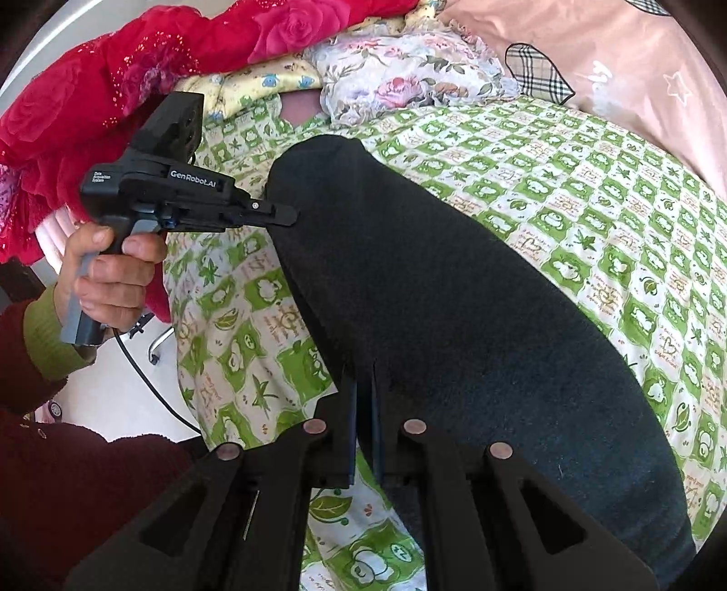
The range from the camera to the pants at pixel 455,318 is 14.2 centimeters.
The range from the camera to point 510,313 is 13.6 centimeters.
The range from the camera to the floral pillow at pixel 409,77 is 40.9 centimeters.
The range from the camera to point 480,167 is 29.5 centimeters.
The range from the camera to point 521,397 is 11.5 centimeters.
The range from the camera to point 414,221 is 19.2 centimeters.
